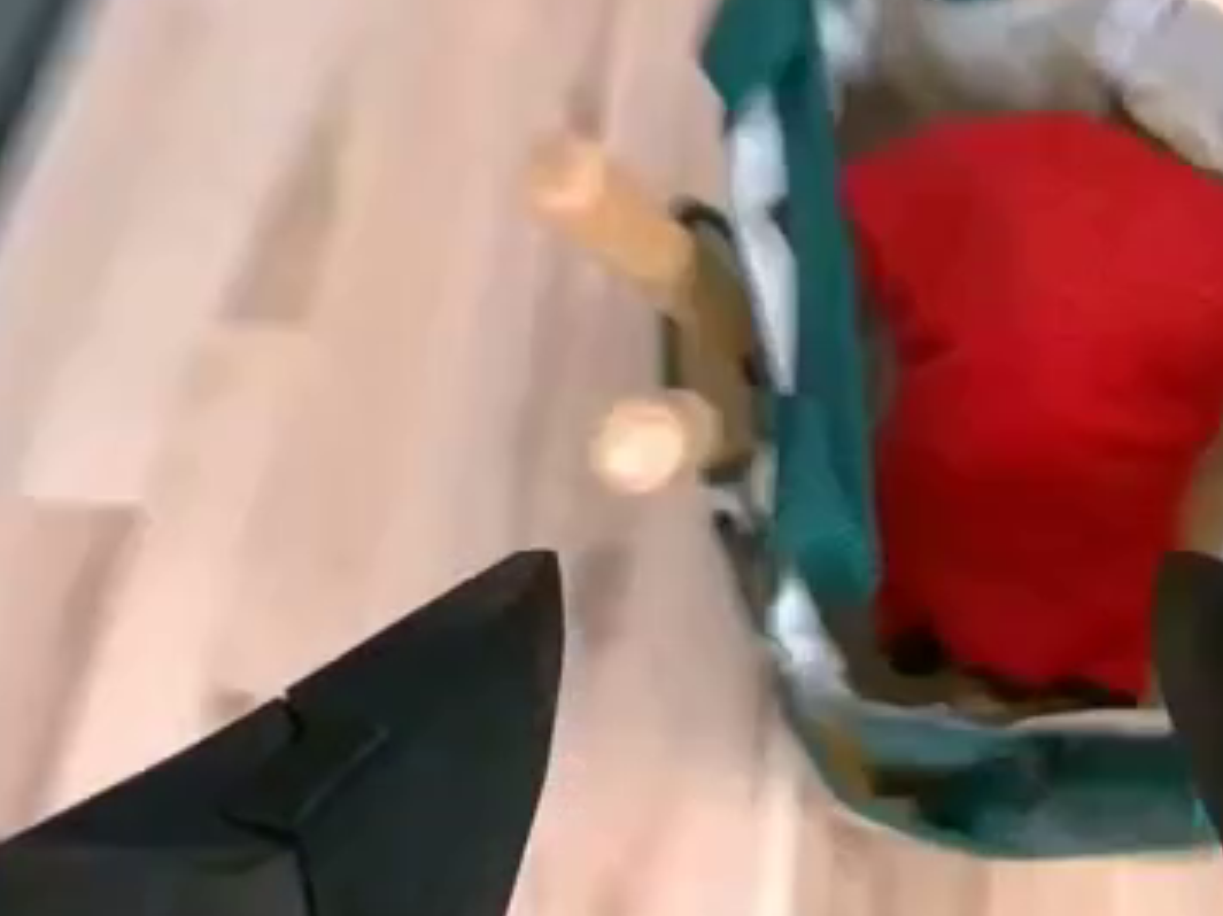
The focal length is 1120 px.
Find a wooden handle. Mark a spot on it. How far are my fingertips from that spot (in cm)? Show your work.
Where the fingertips would meet: at (880, 588), depth ≈ 10.9 cm
Wooden handle: at (656, 439), depth ≈ 18.6 cm
Forward = object depth - fingertip depth = 18.6 - 10.9 = 7.7 cm
Right of the fingertips ≈ -3.0 cm
Down from the fingertips ≈ -1.2 cm
Straight-line distance = sqrt(forward^2 + right^2 + down^2) = sqrt(7.7^2 + (-3.0)^2 + (-1.2)^2) = 8.4 cm
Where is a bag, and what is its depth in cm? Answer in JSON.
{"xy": [845, 56], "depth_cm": 25.5}
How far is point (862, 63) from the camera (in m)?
0.257
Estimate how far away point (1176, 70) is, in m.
0.242
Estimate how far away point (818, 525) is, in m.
0.192
